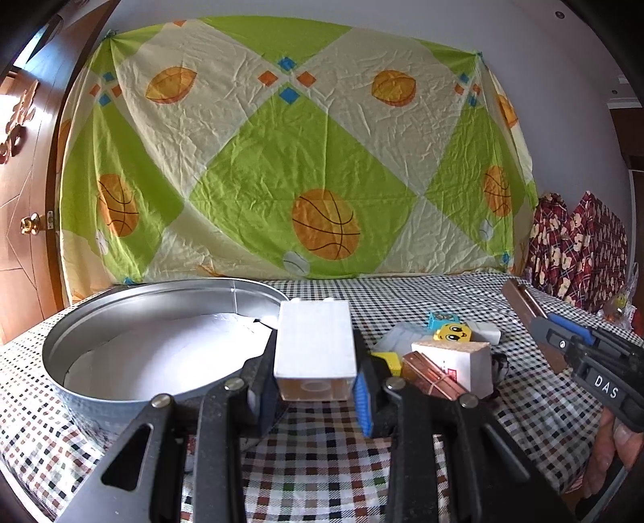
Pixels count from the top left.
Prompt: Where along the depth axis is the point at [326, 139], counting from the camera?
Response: 49 centimeters

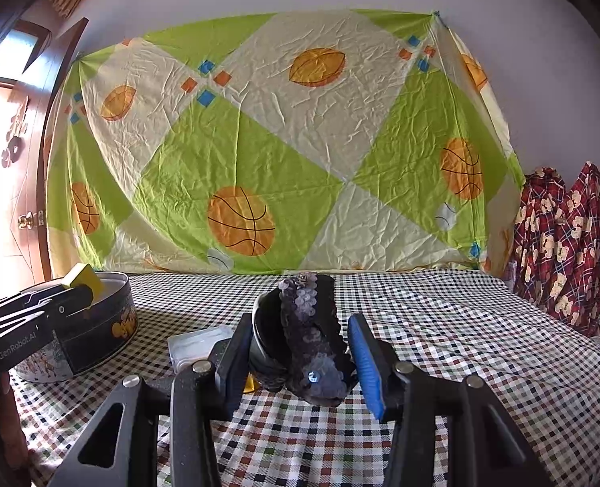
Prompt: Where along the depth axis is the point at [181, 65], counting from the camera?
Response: 47 centimeters

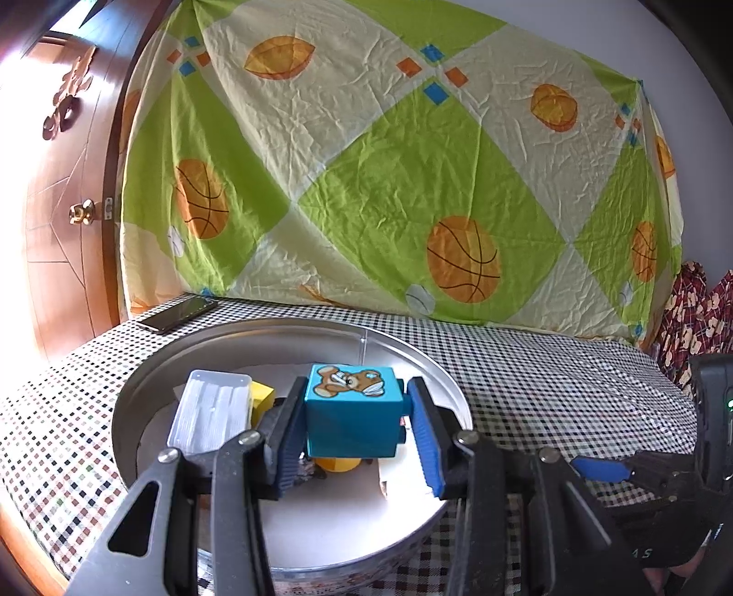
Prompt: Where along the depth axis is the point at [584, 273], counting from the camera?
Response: 46 centimeters

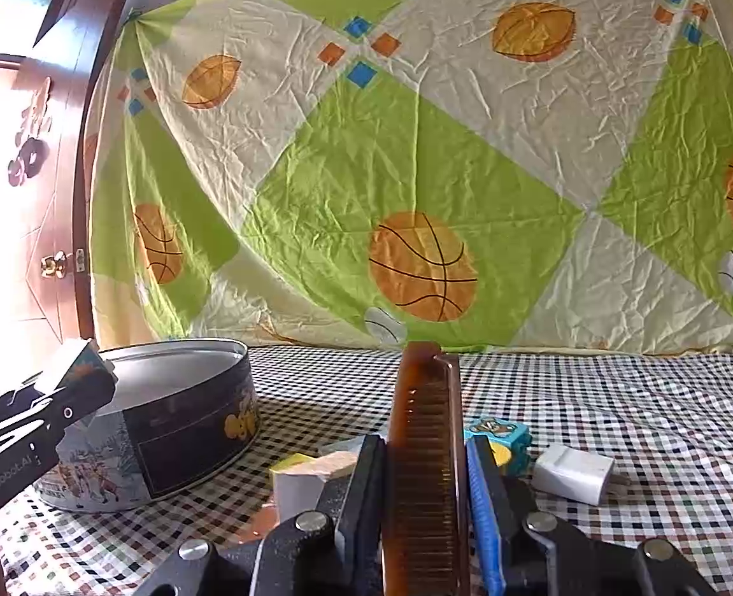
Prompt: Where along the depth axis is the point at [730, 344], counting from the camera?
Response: 39 centimeters

